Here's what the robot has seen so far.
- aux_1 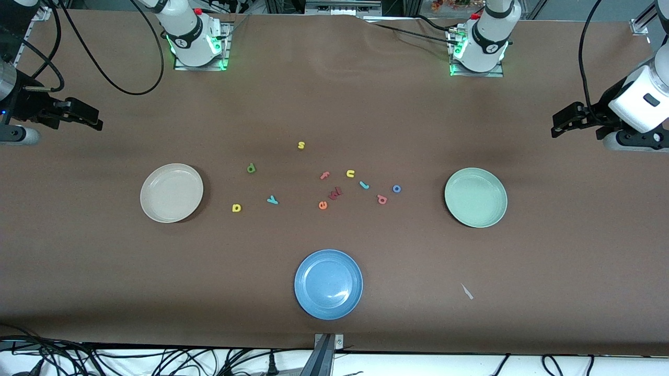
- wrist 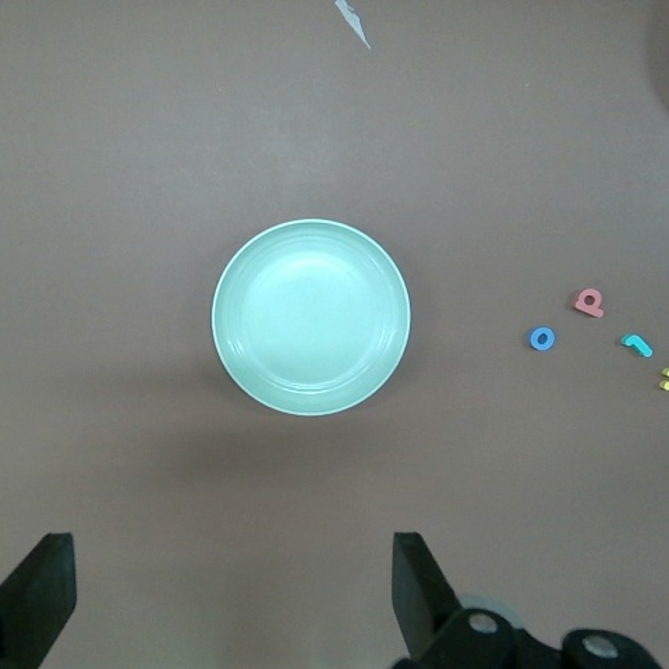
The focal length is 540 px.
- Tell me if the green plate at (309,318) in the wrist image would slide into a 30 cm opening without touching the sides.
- yep
